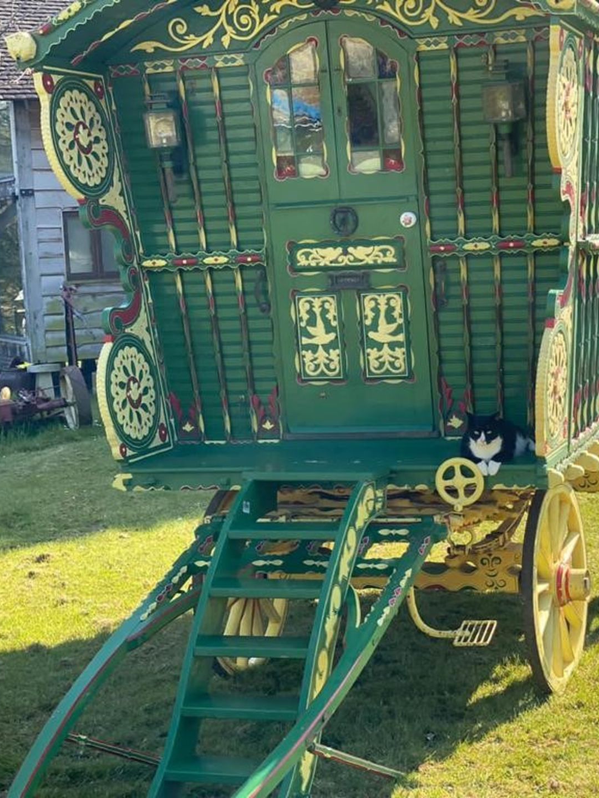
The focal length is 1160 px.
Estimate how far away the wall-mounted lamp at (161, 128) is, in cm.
492.6
